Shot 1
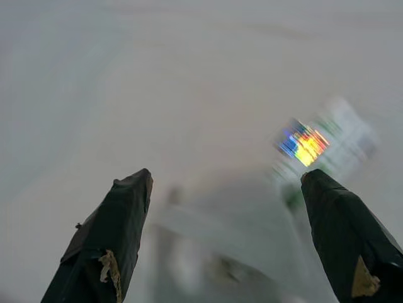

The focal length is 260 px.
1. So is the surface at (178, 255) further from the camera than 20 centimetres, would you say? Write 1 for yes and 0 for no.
0
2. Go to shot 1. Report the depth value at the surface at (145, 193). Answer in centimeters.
9.9
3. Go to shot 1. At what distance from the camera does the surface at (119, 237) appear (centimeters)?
6.7
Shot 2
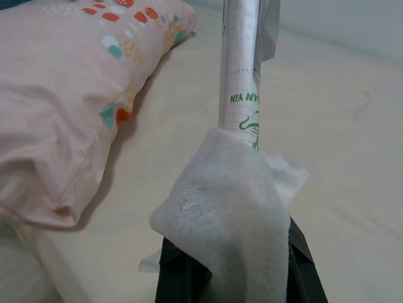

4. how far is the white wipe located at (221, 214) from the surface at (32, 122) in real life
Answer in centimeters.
28.0
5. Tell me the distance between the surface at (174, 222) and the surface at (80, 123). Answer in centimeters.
27.1
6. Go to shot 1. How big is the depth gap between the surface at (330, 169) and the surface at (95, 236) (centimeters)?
9.1
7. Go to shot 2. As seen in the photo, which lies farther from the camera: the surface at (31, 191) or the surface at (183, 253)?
surface at (31, 191)
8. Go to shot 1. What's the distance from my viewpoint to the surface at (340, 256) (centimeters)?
7.3
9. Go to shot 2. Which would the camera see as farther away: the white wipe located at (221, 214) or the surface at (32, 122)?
surface at (32, 122)
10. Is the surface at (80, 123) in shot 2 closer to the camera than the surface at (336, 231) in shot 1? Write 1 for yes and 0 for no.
0
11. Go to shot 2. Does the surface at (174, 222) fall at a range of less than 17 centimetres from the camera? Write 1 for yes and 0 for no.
1
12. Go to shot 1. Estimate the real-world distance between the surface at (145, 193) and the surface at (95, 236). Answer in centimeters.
3.3
